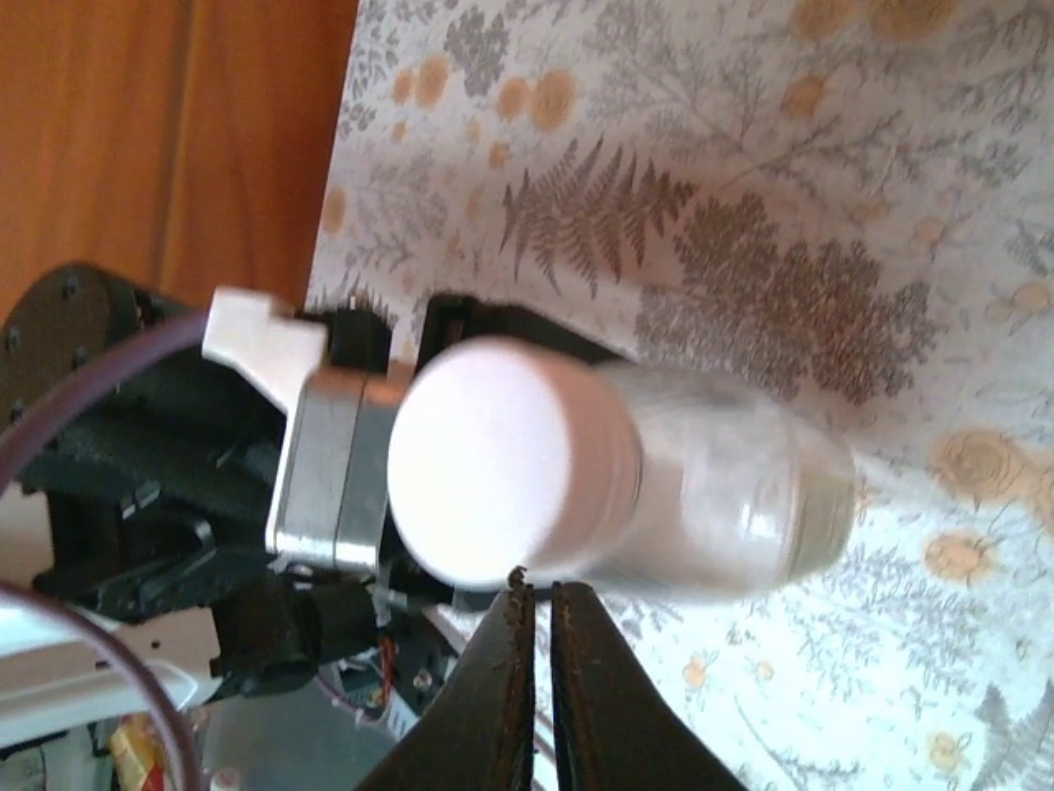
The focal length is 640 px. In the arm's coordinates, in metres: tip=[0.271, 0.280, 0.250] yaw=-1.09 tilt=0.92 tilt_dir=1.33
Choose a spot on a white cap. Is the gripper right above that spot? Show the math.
White cap: at (514, 454)
Going straight down, the gripper lands at: (943, 508)
Gap right in the image ≈ -0.002 m
Gap up in the image ≈ 0.024 m
Image right, in the arm's axes = (cos(yaw), sin(yaw)) = (cos(-1.09), sin(-1.09)) = (0.462, -0.887)
Image up, in the arm's axes = (-sin(yaw), cos(yaw)) = (0.887, 0.462)
Move = gap right × image right + gap up × image up = -0.002 × (0.462, -0.887) + 0.024 × (0.887, 0.462) = (0.020, 0.013) m
Goal = tip + move = (0.271, 0.280) + (0.020, 0.013) = (0.291, 0.293) m
Distance to move = √(0.020² + 0.013²) = 0.024 m
Lined up (within 0.02 m)? 0.024 ≥ 0.02, so no
